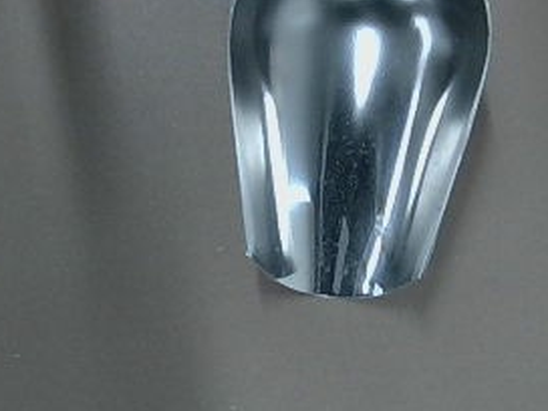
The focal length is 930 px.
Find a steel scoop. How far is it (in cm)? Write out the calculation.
Position in the image: (357, 121)
Edges: (230, 19), (488, 19)
Size in pixels = 488 - 230 = 258 px
True size ≈ 9.6 cm
Depth = focal length · true size / size in pixels = 930 · 9.6 / 258 = 34.6 cm
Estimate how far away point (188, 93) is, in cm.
38.6
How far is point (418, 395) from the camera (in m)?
0.37
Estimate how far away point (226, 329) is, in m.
0.38
